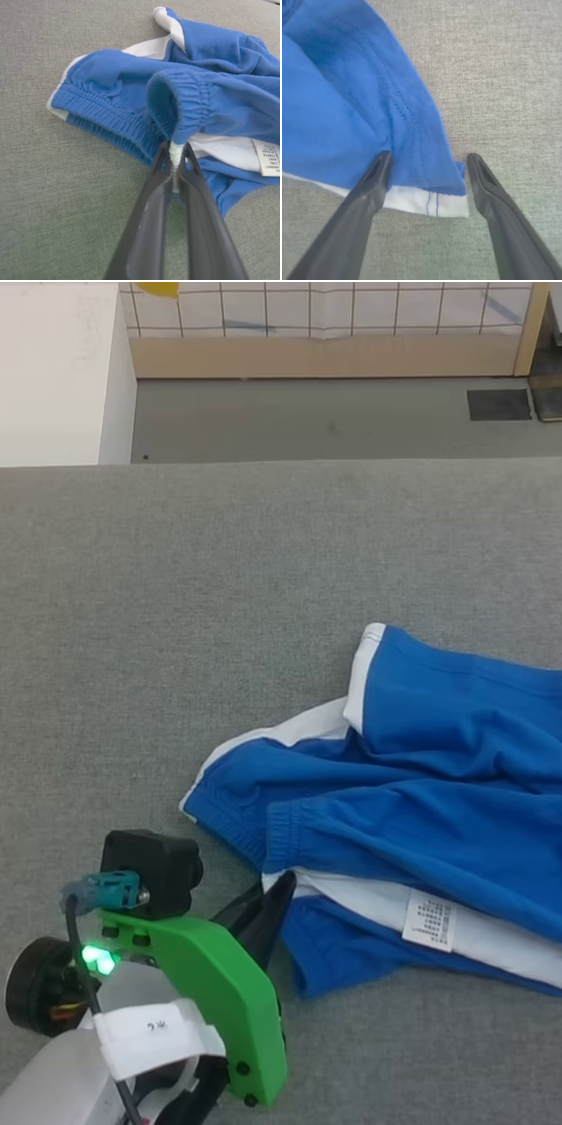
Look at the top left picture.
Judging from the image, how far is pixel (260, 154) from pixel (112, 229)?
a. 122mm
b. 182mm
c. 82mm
a
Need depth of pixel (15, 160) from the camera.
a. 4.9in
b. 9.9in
a
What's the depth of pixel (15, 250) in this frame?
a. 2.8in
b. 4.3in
b
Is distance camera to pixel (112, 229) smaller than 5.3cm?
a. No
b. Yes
a
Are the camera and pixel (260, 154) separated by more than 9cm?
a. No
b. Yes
b
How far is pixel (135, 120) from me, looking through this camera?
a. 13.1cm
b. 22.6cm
a
